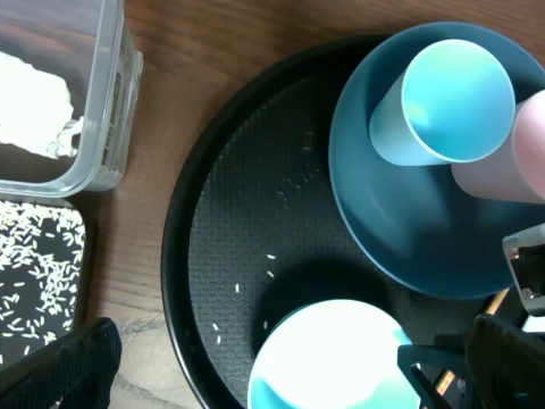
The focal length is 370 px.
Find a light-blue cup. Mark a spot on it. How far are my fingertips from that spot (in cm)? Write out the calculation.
Where the fingertips would meet: at (290, 336), depth ≈ 9.5 cm
Light-blue cup: at (442, 120), depth ≈ 27.3 cm
Ahead = object depth - fingertip depth = 27.3 - 9.5 = 17.8 cm
Right of the fingertips ≈ 11.1 cm
Down from the fingertips ≈ -9.6 cm
Total distance = √(ahead² + right² + down²) = √(17.8² + 11.1² + (-9.6)²) = 23.1 cm
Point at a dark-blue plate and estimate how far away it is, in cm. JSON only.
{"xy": [429, 232], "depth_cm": 30.6}
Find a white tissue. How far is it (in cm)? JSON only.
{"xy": [17, 108], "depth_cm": 23.4}
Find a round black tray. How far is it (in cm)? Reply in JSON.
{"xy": [254, 223], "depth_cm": 28.3}
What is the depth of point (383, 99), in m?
0.264
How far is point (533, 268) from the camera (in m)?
0.167
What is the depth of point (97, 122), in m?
0.189
